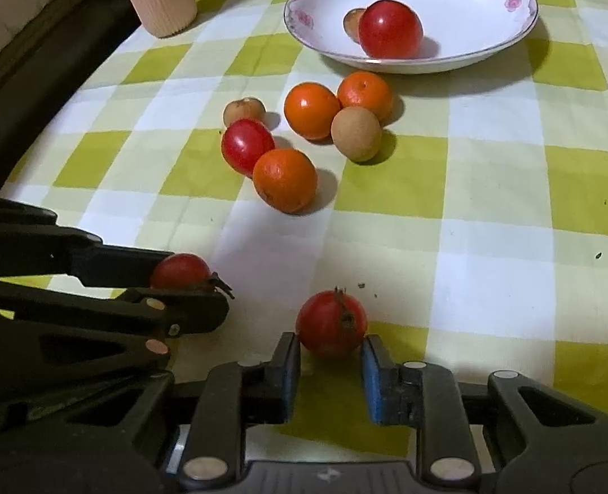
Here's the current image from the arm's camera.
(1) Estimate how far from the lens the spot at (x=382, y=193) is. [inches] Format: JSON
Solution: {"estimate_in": 8.3}
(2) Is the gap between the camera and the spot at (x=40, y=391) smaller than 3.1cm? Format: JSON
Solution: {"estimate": false}
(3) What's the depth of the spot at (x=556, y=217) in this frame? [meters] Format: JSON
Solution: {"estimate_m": 0.179}
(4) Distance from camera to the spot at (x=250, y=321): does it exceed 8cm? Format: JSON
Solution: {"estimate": true}
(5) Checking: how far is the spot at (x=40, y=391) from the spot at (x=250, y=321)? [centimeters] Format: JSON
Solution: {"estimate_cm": 12.4}
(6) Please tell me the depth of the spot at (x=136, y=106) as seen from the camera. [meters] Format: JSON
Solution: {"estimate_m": 0.304}
